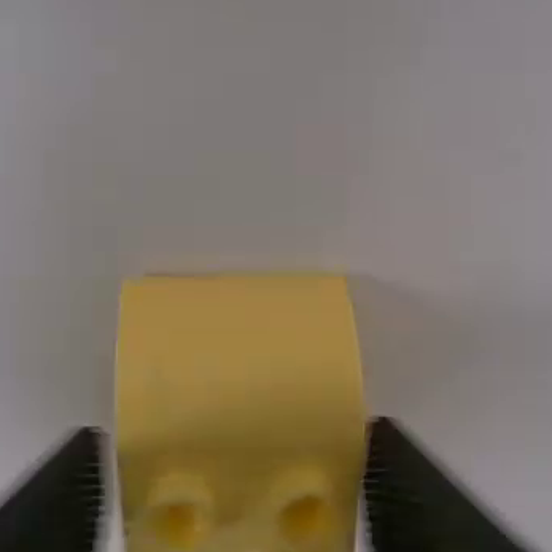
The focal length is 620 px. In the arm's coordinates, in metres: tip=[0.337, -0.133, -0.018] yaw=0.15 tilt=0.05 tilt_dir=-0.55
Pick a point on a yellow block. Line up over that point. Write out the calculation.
Yellow block: at (239, 360)
Spot straight below the gripper: (236, 457)
Gap right in the image: about 0.000 m
Gap up in the image: about 0.023 m
Image right, in the arm's axes = (cos(yaw), sin(yaw)) = (cos(0.15), sin(0.15)) = (0.989, 0.149)
Image up, in the arm's axes = (-sin(yaw), cos(yaw)) = (-0.149, 0.989)
Move = gap right * image right + gap up * image up = 0.000 * (0.989, 0.149) + 0.023 * (-0.149, 0.989) = (-0.003, 0.023) m
New position = tip + move = (0.337, -0.133) + (-0.003, 0.023) = (0.334, -0.110) m
Distance to move = sqrt((-0.003)^2 + 0.023^2) = 0.023 m
Lined up before the move (within 0.02 m)? 0.023 >= 0.02, so no
